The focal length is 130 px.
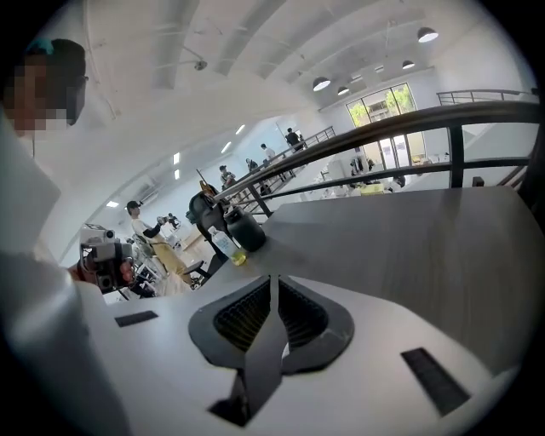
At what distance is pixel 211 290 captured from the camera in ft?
1.659

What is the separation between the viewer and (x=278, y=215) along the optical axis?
779 mm

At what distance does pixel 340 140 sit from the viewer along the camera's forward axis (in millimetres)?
484

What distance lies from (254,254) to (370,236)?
1.540ft

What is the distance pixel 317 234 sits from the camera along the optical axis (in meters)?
0.469

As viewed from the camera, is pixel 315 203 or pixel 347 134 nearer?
pixel 347 134

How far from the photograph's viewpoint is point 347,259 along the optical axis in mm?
321

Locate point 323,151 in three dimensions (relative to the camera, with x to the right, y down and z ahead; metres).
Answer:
(0.245, -0.306, 0.564)

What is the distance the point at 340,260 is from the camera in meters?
0.332

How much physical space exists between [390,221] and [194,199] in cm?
119.7

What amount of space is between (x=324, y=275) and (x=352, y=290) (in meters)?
0.088

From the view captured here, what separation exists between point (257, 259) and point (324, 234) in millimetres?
294

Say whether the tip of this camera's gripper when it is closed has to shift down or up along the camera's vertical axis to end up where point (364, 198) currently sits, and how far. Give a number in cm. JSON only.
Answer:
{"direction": "up", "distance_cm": 11.8}

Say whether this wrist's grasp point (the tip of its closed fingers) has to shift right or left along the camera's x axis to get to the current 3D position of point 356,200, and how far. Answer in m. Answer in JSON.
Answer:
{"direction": "right", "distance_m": 0.366}

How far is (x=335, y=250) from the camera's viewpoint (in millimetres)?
367

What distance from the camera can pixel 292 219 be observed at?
654 millimetres

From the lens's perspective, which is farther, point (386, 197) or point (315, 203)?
point (315, 203)

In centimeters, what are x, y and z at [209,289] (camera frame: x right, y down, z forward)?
(-29.2, 35.3, 51.5)

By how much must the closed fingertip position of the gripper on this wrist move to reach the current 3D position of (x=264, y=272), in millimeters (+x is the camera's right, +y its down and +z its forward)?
(-23, 162, 348)

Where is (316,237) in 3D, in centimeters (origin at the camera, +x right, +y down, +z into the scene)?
(16.3, 8.5, 46.1)

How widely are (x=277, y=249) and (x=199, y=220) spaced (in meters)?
0.771

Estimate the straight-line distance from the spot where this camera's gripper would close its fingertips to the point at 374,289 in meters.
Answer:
0.281

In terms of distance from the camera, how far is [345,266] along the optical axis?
306mm

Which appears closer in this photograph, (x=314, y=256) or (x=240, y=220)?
(x=314, y=256)

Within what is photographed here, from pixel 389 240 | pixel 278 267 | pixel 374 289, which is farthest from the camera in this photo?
pixel 278 267

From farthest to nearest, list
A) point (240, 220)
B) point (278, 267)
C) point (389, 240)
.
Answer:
1. point (240, 220)
2. point (278, 267)
3. point (389, 240)

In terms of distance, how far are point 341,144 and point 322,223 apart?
363 millimetres
